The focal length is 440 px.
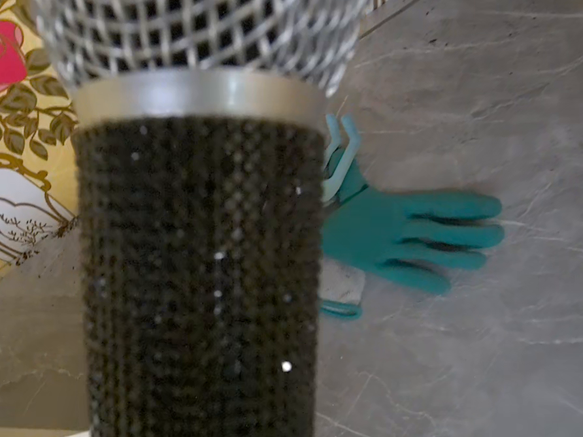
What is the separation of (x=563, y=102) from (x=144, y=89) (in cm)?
47.5

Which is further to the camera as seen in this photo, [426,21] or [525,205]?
[426,21]

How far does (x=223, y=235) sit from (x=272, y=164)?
12 mm

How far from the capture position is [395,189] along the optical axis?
45.6cm

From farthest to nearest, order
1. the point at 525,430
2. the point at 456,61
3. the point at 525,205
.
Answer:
the point at 456,61 > the point at 525,205 > the point at 525,430

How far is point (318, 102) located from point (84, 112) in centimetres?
3.5

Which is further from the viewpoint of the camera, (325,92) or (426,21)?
(426,21)

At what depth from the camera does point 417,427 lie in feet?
1.205

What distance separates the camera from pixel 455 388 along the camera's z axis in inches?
14.72

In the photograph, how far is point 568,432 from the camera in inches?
13.81

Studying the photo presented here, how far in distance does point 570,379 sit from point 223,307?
38.3 cm

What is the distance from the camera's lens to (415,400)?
14.80 inches

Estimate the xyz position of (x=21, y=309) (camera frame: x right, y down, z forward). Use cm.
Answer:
(-34.4, 10.8, 50.0)

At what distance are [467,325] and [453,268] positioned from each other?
46 millimetres

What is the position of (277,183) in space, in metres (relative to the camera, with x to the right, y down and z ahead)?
(-0.002, -0.004, 0.063)

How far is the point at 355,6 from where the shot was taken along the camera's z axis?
0.072 m

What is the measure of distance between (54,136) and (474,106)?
0.431m

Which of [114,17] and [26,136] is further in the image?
[26,136]

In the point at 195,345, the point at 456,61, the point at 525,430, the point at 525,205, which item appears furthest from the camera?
the point at 456,61

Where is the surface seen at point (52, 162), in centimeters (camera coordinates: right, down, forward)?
(-28.3, -6.4, 48.6)

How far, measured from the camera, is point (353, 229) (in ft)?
1.390

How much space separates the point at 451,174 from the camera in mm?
451

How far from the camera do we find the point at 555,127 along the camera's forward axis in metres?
0.448
